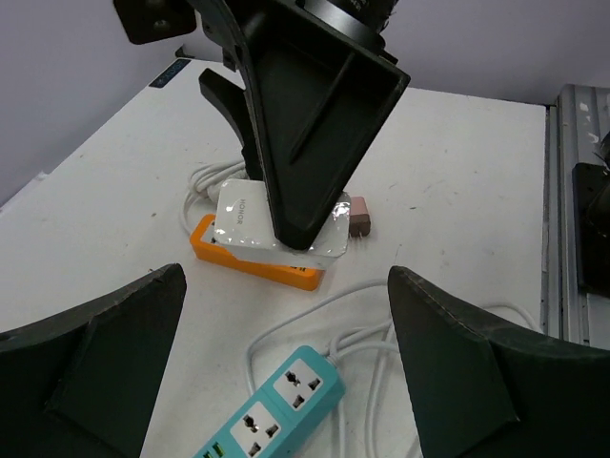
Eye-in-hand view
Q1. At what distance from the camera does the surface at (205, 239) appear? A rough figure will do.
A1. Around 0.44 m.

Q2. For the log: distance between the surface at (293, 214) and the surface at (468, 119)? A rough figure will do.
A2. It's about 0.54 m.

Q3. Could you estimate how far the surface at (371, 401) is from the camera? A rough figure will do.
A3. Approximately 0.35 m.

